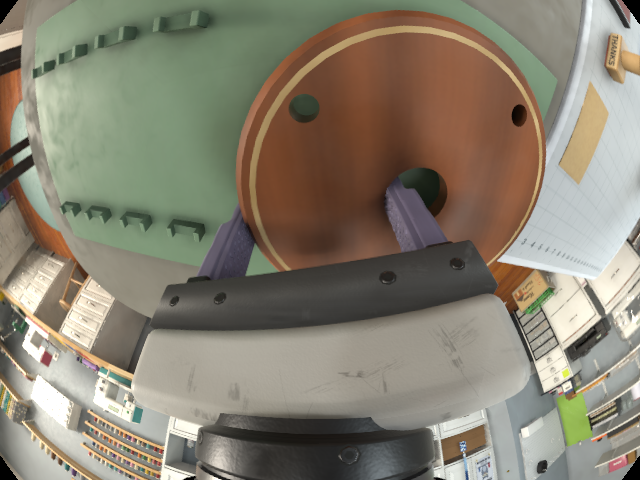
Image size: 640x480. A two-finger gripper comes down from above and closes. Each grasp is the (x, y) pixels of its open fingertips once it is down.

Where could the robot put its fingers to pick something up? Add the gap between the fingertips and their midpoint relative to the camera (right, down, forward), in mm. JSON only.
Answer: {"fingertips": [[118, 212], [159, 225]], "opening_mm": 53, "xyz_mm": [-170, -20, 170]}

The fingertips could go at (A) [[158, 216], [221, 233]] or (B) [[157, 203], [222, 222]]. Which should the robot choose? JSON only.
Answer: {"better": "A", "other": "slips"}

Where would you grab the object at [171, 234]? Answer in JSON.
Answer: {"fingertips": [[185, 211], [191, 241]]}

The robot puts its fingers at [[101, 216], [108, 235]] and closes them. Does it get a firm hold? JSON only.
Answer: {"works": false, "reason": "misses"}

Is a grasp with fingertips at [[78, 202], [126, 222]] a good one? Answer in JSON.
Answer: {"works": false, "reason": "blocked"}

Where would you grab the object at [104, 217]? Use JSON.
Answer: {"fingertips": [[96, 226], [109, 199]]}

